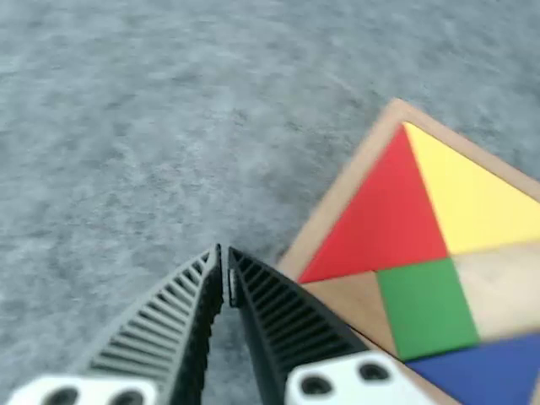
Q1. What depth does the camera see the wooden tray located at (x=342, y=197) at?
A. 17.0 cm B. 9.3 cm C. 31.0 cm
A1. A

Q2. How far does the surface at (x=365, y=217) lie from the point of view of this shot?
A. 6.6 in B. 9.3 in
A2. A

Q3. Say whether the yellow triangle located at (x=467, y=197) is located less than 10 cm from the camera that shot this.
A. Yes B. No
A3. B

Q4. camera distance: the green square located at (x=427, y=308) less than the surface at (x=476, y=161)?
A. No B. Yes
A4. B

